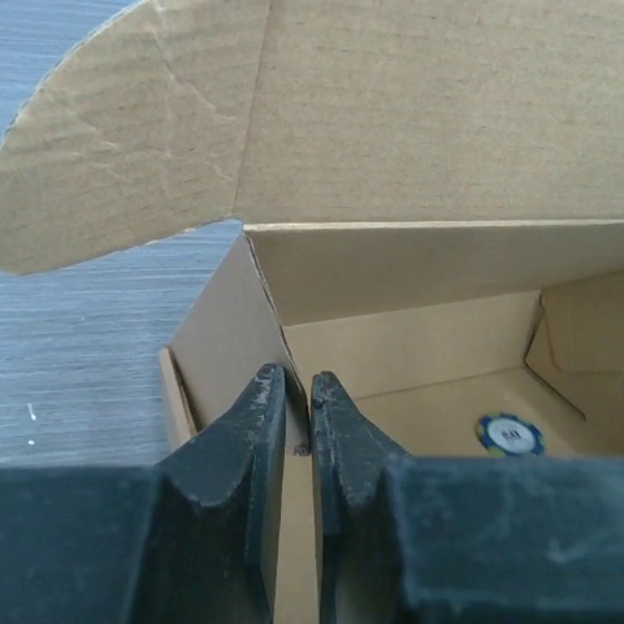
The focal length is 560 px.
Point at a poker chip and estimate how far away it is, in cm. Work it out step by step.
Location: (510, 438)
Edge pixels: (477, 435), (541, 435)
Span in pixels = 541 - 477 = 64 px
Real span ~ 4.2 cm
Distance = focal length * real span / span in pixels = 560 * 4.2 / 64 = 36.8 cm
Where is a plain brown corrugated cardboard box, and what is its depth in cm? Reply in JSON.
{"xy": [533, 181], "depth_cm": 16.1}
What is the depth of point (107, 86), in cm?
10.7
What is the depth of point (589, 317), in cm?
33.1
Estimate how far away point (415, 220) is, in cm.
15.8
